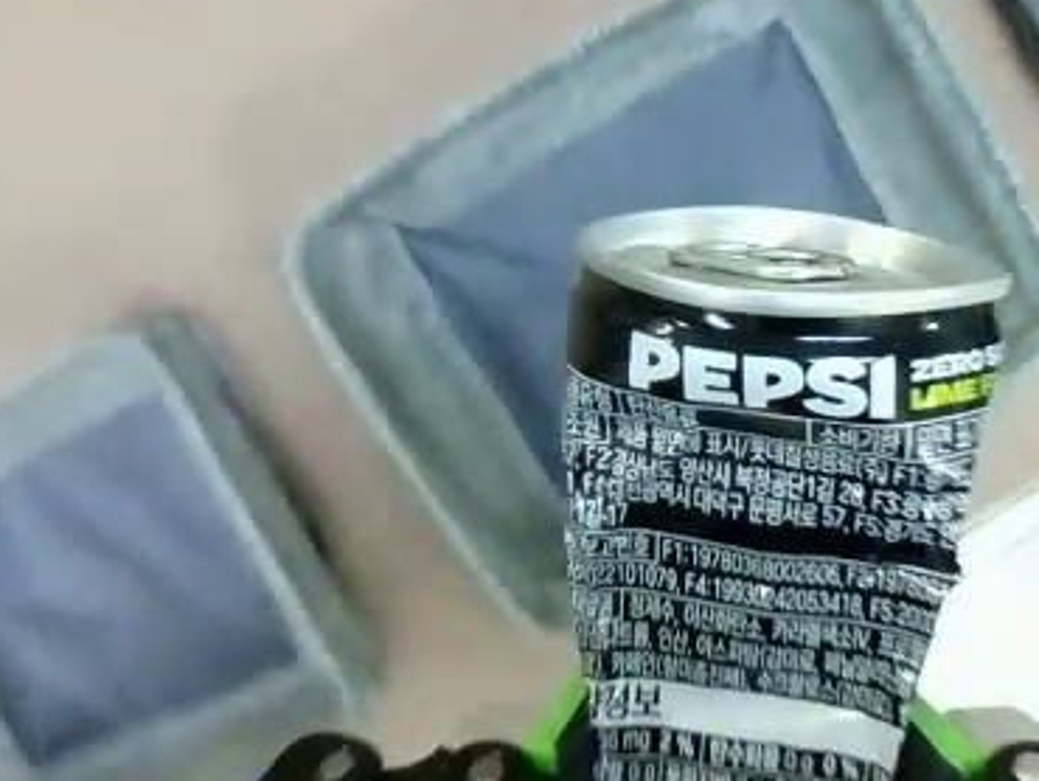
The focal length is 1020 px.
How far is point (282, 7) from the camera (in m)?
0.44
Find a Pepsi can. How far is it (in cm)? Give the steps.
Position in the image: (768, 532)
Edge pixels: (570, 599), (934, 627)
Size in pixels = √((934 - 570)² + (627 - 599)²) = 365 px
True size ≈ 4.1 cm
Depth = focal length × true size / size in pixels = 1020 × 4.1 / 365 = 11.5 cm
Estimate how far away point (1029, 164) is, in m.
0.50
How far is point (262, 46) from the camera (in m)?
0.44
